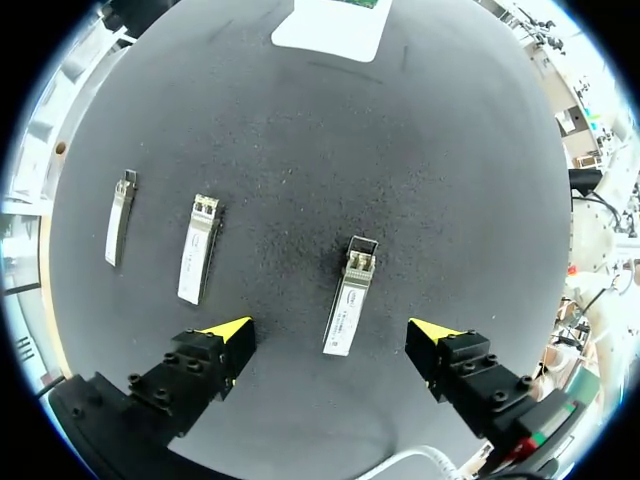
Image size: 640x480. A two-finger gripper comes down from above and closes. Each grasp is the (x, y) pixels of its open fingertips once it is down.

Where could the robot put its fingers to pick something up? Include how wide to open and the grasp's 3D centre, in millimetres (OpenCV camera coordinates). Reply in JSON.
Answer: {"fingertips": [[313, 298], [378, 309]], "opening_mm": 37, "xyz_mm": [9, 32, 108]}

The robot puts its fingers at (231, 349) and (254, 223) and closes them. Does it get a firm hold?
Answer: No

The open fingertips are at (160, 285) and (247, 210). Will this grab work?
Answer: No

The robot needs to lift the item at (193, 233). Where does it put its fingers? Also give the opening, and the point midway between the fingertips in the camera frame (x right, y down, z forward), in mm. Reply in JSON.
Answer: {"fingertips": [[173, 241], [227, 261]], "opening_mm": 37, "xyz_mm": [-71, 3, 98]}

